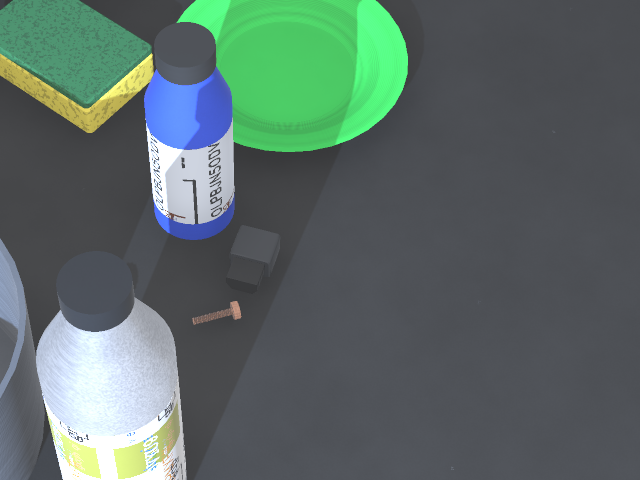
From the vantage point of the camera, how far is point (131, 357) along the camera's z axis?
0.616 metres

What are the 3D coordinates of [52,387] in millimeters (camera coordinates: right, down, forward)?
(-111, 61, 627)

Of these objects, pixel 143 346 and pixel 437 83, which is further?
pixel 437 83

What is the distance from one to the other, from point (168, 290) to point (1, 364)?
9.7cm

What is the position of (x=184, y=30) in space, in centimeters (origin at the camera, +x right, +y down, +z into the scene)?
(-6.7, -10.3, 74.0)

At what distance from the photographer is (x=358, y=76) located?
35.31 inches

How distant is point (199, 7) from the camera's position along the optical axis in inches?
35.87

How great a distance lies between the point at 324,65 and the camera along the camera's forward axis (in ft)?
2.963

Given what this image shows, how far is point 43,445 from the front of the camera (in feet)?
2.483

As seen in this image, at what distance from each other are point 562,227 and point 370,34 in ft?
0.556

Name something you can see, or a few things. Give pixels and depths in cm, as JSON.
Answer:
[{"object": "plate", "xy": [304, 68], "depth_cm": 90.1}]

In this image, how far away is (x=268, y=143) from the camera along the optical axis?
85.3 centimetres

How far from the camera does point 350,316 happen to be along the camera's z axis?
2.647 feet

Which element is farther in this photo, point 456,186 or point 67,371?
point 456,186

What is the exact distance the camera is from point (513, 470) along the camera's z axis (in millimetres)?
758

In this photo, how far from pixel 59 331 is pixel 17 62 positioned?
0.295m

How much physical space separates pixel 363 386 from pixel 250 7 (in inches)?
10.46

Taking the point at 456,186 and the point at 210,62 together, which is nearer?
the point at 210,62
